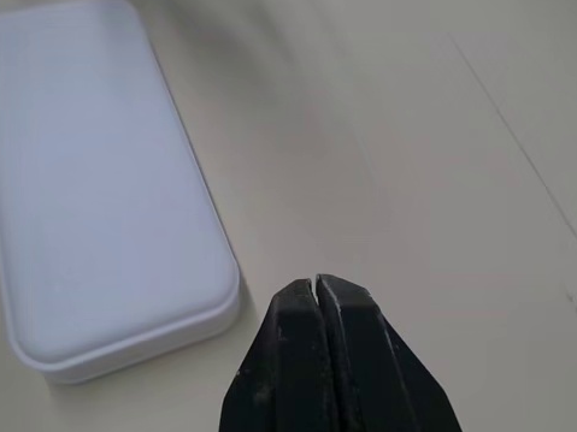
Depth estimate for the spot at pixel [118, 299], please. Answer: 19.5cm.
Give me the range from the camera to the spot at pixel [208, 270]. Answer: 20.7cm.
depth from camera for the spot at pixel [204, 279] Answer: 20.4cm.
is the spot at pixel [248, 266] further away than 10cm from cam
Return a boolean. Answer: True
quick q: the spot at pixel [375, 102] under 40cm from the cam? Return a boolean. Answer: True
